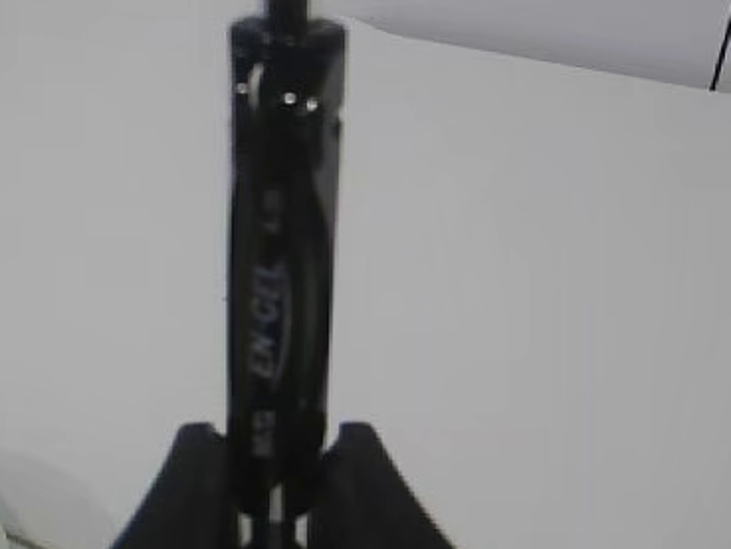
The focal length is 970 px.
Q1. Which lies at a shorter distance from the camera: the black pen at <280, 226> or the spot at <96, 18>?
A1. the black pen at <280, 226>

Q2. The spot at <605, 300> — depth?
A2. 49.5 cm

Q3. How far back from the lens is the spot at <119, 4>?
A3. 83.2 cm

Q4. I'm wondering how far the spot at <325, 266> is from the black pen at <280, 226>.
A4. 0.8 cm

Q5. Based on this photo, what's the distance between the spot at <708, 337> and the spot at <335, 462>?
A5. 40.4 cm

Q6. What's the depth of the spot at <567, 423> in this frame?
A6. 41.7 cm

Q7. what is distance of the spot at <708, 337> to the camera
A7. 47.4 cm

